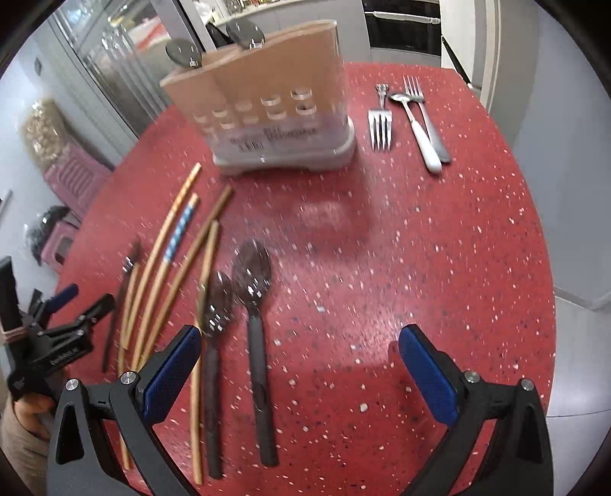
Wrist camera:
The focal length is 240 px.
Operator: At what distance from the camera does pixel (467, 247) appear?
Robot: 0.147 m or so.
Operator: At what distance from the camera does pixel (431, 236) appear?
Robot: 0.159 m or so.
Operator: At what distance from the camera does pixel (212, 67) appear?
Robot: 0.121 m or so.
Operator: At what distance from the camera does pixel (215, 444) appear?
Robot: 0.127 m or so.
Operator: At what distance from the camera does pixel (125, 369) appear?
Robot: 0.173 m or so.
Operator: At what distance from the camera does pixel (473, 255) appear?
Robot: 0.143 m or so.
